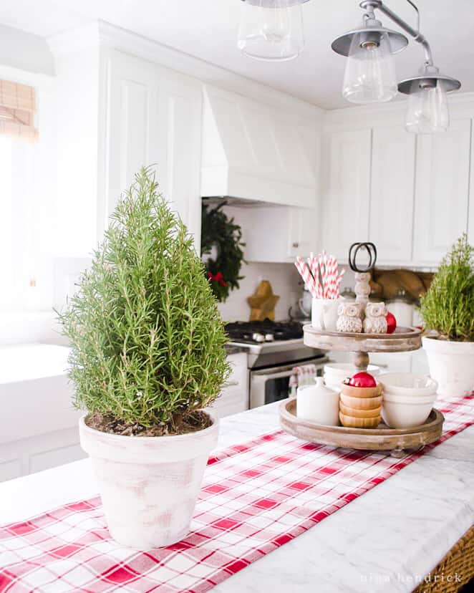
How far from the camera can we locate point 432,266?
362 cm

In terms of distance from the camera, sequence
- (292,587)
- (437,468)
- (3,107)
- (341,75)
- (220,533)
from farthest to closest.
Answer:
1. (341,75)
2. (3,107)
3. (437,468)
4. (220,533)
5. (292,587)

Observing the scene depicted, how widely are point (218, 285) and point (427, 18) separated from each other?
1.87m

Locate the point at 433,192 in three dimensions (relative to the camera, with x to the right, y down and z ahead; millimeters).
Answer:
(1205, -639, 3629)

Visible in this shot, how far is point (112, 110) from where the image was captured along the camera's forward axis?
273 centimetres

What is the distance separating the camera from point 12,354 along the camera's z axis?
254 cm

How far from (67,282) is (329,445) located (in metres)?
1.93

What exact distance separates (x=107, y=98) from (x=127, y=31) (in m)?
0.31

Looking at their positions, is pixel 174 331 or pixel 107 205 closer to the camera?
pixel 174 331

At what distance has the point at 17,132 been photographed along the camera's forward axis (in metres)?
2.77

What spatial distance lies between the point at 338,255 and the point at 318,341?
9.00ft

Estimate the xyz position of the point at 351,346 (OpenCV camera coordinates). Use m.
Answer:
(0.26, 0.11, 1.32)

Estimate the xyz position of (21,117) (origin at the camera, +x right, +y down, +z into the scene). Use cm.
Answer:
(-102, -84, 279)

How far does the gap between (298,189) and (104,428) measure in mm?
3013

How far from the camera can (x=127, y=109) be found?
280cm

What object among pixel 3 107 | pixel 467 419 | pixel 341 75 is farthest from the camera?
pixel 341 75

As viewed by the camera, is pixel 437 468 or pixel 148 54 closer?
pixel 437 468

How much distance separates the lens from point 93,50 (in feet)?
8.80

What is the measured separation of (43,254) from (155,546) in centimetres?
241

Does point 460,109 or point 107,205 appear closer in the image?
point 107,205

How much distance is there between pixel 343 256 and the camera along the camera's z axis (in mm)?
3986

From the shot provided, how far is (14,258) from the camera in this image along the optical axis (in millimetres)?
2953

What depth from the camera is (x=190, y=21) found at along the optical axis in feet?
8.32
